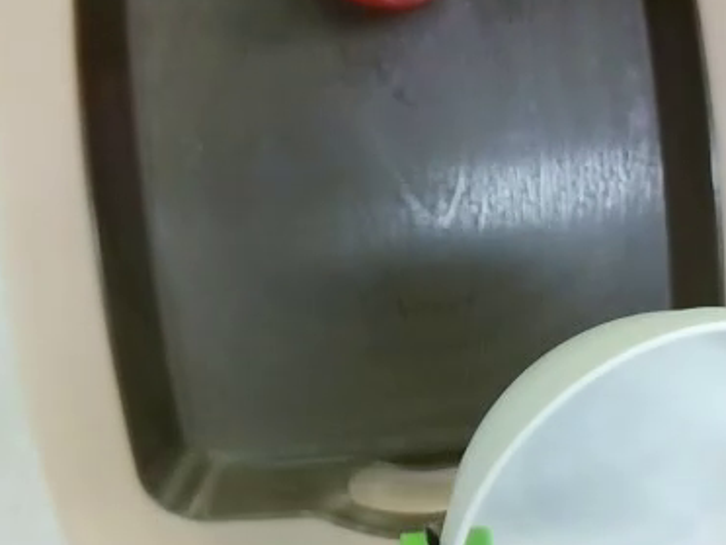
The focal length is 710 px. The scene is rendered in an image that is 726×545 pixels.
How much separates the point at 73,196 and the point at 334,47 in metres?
0.150

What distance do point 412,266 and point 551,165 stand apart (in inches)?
3.14

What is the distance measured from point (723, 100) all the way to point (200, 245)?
26.4 cm

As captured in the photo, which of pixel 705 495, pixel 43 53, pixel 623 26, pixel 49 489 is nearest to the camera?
pixel 705 495

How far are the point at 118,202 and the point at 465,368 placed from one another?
7.20 inches

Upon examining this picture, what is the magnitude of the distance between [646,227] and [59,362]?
12.01 inches

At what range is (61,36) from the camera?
0.331m

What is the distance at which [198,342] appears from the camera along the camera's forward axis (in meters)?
0.340

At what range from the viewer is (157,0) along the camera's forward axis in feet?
1.056

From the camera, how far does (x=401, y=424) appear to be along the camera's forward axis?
0.338 metres

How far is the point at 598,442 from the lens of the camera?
0.147m

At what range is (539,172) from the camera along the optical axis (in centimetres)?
31.7

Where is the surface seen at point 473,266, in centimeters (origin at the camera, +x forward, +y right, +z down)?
(32.5, 5.1, -0.3)

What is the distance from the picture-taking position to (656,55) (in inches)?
11.95

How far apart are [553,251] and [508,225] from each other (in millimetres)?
24

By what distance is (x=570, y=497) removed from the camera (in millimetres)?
152

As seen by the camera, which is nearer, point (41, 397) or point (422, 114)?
point (422, 114)

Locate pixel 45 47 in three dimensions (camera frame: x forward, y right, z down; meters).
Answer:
(0.333, -0.166, -0.117)

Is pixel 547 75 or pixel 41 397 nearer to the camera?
pixel 547 75

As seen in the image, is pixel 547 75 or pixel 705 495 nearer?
pixel 705 495

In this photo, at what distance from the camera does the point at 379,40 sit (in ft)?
1.036

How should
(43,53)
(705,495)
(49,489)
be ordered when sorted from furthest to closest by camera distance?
(49,489), (43,53), (705,495)

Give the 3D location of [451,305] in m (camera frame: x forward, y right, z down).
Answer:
(0.328, 0.041, 0.015)
